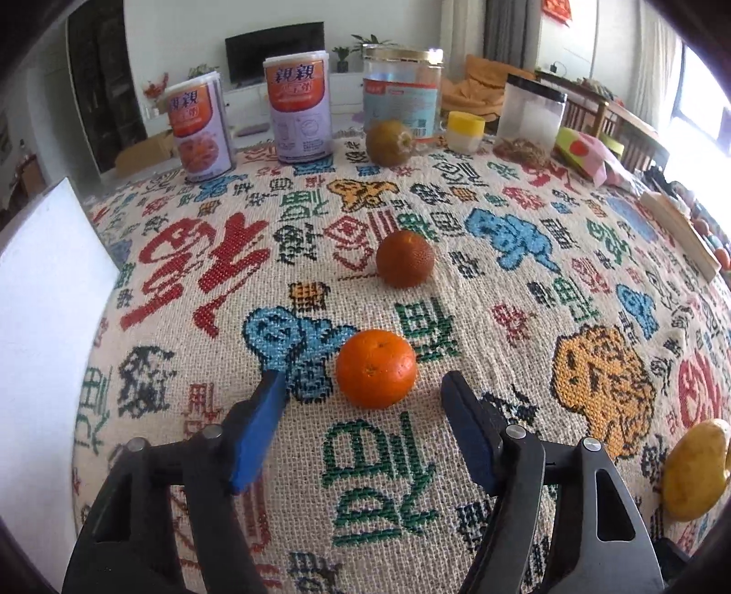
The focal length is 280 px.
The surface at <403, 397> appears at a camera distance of 11 cm.
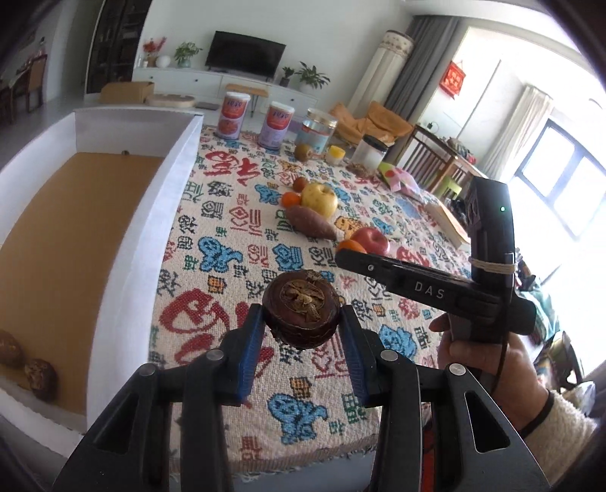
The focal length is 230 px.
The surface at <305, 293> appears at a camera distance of 12 cm.
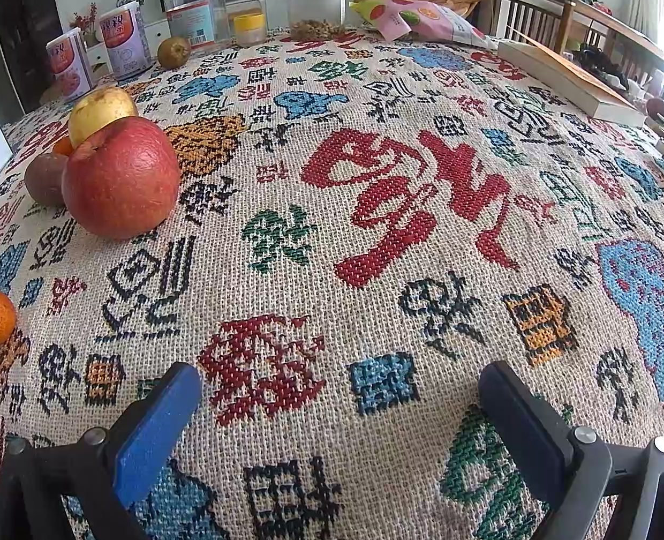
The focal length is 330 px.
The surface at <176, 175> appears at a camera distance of 15 cm.
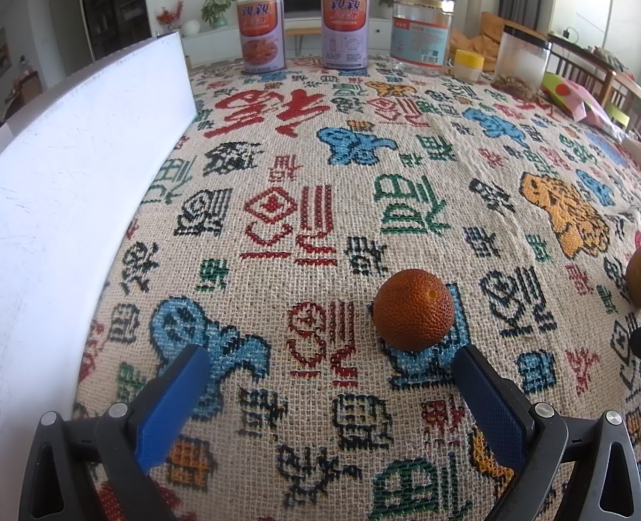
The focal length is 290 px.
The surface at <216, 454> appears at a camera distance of 9 cm.
